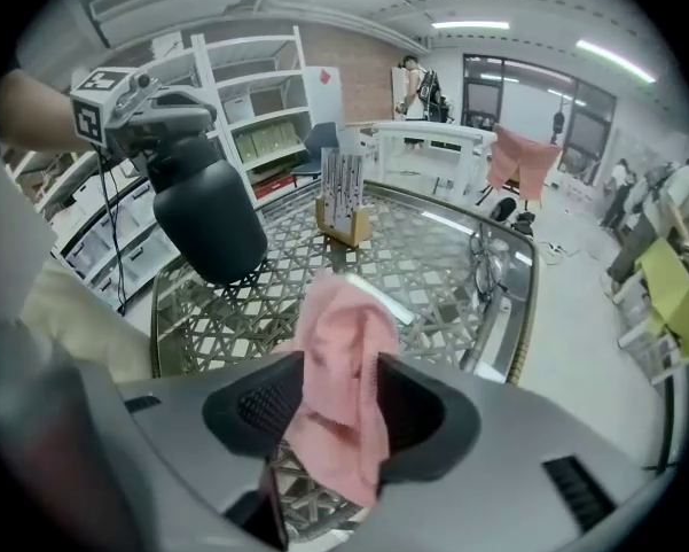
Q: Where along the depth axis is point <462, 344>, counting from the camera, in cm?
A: ~16.3 cm
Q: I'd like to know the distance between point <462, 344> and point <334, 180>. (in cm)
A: ~28.8 cm
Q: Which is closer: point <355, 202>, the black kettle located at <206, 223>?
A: the black kettle located at <206, 223>
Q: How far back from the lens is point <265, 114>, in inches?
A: ~48.6 in
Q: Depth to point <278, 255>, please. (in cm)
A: ~30.7 cm
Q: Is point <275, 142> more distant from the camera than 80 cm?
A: yep
